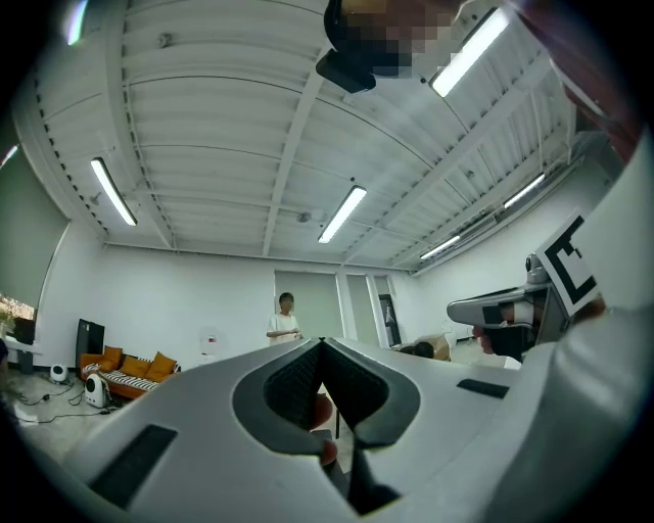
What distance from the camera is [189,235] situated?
2.203 m

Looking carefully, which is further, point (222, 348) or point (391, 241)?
point (391, 241)

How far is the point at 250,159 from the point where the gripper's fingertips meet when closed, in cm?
188.5

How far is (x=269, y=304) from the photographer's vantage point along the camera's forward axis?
2673 millimetres

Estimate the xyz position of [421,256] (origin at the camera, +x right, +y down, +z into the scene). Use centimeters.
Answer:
(254.4, -11.2, 366.2)

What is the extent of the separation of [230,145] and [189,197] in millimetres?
991

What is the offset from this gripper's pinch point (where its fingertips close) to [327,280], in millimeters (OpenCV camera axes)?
(58, 404, 3510)

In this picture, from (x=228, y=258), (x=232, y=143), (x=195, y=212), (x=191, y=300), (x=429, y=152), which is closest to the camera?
(x=232, y=143)

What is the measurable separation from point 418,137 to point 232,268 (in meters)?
3.453

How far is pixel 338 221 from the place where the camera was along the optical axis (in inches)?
80.22

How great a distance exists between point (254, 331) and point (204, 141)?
2718mm

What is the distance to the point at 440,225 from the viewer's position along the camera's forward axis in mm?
2940

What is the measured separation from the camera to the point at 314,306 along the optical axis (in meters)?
3.189

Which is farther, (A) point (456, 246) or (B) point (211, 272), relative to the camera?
(A) point (456, 246)

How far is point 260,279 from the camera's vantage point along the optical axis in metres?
2.801

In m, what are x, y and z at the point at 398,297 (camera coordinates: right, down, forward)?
(2.143, 1.074, 4.194)

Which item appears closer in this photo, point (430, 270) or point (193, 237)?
point (193, 237)

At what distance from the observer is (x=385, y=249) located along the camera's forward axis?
3.673 m

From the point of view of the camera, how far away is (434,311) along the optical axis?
4098 millimetres

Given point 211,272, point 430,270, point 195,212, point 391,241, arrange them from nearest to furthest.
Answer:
point 195,212
point 211,272
point 391,241
point 430,270

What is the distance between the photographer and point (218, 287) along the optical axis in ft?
7.837

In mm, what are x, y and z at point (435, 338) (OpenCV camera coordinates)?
(2056, 1438, 2312)

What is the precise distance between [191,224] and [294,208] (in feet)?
5.711

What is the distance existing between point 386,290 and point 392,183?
3.255 metres

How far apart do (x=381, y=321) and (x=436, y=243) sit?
244.8 cm

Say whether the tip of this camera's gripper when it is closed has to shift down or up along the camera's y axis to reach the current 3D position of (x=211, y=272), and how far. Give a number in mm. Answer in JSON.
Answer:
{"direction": "down", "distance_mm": 148}

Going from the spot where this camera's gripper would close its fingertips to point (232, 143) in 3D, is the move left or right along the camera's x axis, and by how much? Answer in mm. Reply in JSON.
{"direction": "left", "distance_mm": 922}
